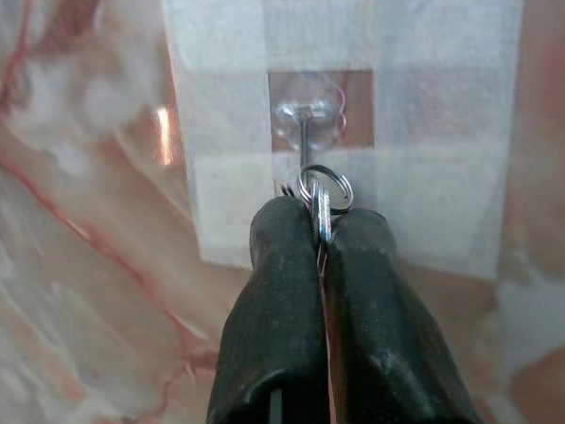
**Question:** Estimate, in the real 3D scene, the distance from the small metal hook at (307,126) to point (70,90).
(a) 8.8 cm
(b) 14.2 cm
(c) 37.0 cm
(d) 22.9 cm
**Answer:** a

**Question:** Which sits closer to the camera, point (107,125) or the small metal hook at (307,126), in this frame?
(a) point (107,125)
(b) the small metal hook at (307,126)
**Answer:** b

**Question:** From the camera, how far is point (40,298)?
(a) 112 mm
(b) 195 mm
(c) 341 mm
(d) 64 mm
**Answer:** b

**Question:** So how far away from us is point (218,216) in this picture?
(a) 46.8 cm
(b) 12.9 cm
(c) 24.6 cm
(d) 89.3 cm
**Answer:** b

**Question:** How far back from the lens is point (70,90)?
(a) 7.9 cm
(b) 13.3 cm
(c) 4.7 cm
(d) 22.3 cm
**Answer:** b

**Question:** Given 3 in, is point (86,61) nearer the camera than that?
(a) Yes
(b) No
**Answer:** b

